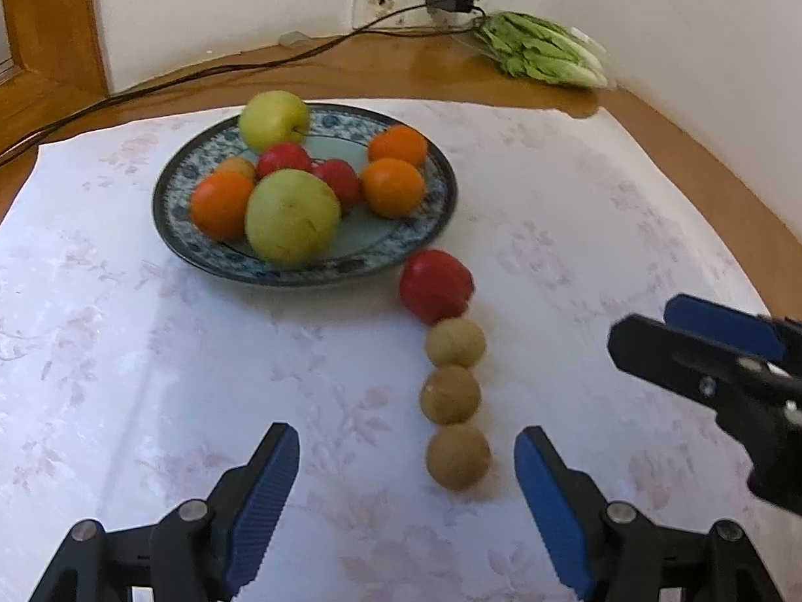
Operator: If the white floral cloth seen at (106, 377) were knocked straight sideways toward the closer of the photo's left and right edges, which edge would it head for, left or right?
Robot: Left
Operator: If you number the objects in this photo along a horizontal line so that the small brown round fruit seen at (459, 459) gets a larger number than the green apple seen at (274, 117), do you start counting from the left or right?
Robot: Left
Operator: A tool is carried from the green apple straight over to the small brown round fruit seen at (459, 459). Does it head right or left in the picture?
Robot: Right
